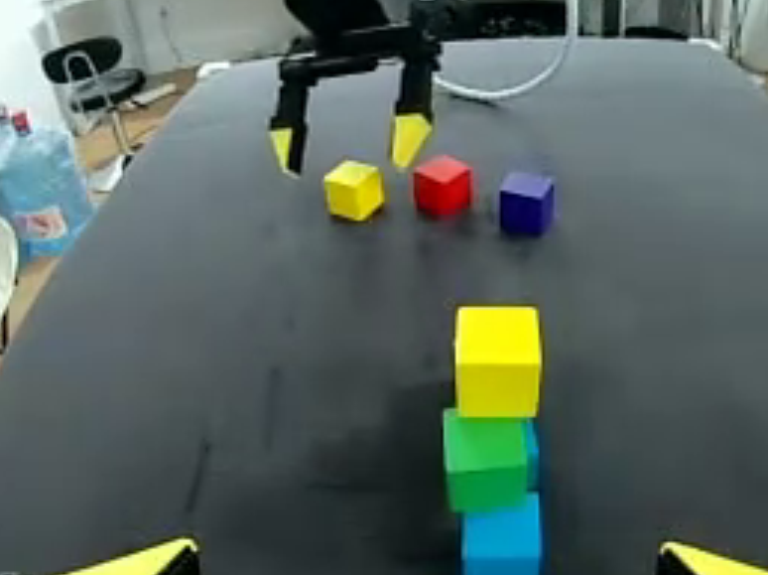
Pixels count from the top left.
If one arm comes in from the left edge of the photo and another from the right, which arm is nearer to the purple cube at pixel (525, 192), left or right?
right
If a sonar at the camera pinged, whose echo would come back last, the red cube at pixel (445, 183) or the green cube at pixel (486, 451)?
the red cube
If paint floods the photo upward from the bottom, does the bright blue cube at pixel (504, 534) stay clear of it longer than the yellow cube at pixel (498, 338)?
no
